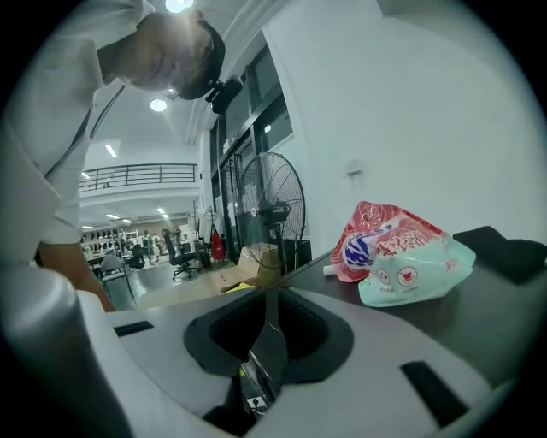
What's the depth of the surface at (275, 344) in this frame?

0.13 meters.

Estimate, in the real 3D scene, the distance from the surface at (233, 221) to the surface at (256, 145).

1.74 meters.

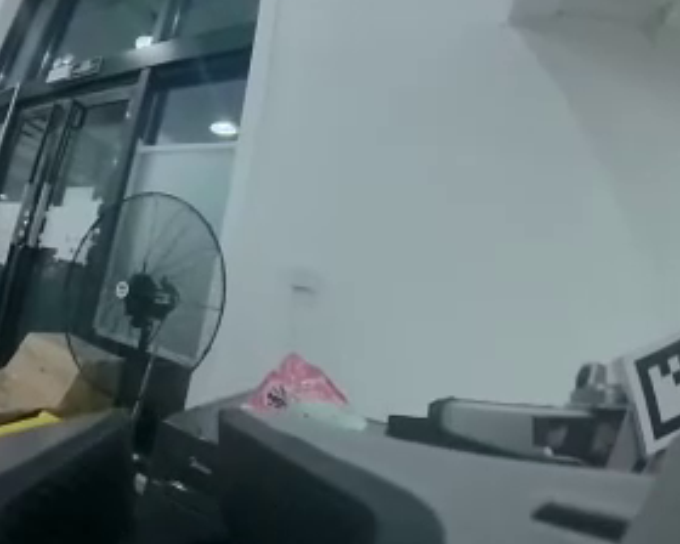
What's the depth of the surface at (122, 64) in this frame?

2.14 meters.

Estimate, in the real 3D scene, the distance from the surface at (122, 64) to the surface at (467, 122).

2.37 meters.

